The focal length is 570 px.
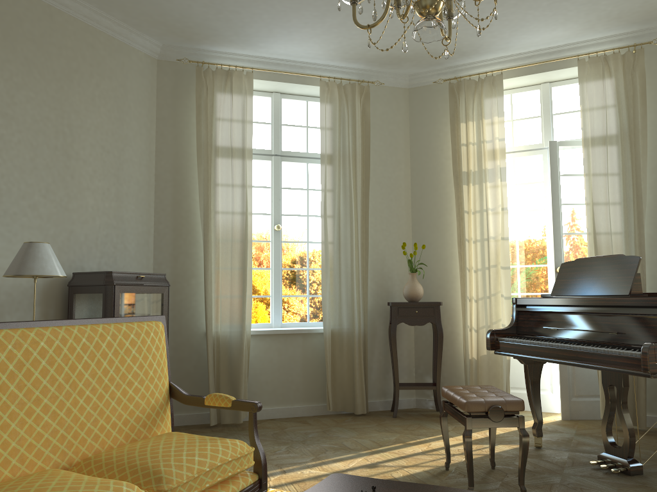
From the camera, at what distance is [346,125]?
231 inches

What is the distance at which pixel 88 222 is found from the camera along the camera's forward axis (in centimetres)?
471

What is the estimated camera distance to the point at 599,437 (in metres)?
4.70

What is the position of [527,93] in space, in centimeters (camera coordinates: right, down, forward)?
(212, -162, 606)

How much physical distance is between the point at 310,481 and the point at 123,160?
10.5 ft

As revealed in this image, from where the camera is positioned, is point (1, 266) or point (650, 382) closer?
point (1, 266)

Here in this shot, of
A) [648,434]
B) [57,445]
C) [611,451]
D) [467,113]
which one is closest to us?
[57,445]

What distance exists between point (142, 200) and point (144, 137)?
0.60m

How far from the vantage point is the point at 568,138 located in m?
5.84

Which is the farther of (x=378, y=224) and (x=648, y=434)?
(x=378, y=224)

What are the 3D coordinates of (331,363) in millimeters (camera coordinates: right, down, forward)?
(29, 1183, 5719)

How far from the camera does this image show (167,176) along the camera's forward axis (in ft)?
17.9

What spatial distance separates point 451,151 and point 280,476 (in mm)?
3800

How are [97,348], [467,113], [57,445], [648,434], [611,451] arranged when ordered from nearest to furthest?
[57,445]
[97,348]
[611,451]
[648,434]
[467,113]

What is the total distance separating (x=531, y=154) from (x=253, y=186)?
2.94 metres

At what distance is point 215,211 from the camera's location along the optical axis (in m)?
5.38

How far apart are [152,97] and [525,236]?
4012 mm

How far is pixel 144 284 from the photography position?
14.7 feet

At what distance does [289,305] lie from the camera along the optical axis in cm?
603

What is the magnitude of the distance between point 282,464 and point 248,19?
12.0ft

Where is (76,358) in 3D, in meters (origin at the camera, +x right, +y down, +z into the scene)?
(-1.02, 0.45, 2.30)

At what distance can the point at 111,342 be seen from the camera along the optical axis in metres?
2.47

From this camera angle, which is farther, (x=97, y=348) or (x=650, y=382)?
(x=650, y=382)
